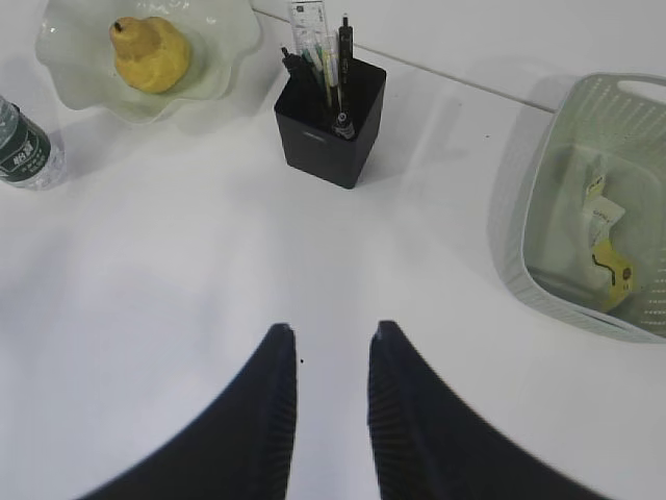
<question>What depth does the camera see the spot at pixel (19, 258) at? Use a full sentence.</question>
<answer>Looking through the camera, the spot at pixel (19, 258) is about 49.7 cm away.</answer>
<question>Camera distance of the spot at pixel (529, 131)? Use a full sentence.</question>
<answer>The estimated depth of the spot at pixel (529, 131) from the camera is 52.2 cm.</answer>
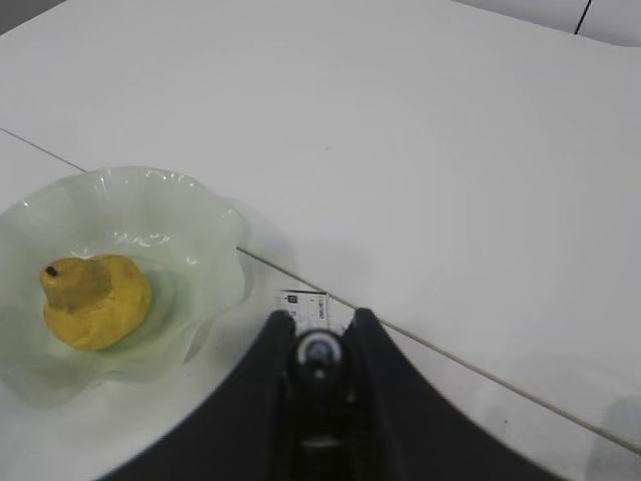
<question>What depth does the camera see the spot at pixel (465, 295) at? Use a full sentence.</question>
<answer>Looking through the camera, the spot at pixel (465, 295) is about 43.7 cm away.</answer>
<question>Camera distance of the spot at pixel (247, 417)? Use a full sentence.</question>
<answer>The estimated depth of the spot at pixel (247, 417) from the camera is 7.4 cm.</answer>
